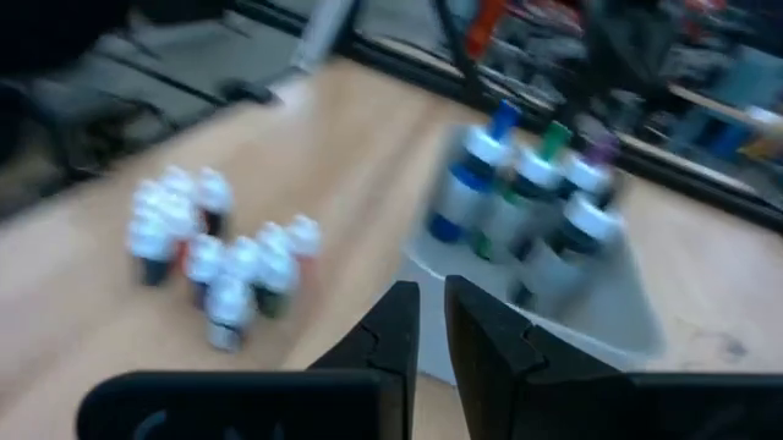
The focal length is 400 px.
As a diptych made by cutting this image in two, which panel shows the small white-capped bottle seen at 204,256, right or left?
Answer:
left
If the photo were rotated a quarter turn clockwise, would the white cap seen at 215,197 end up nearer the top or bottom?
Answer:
top
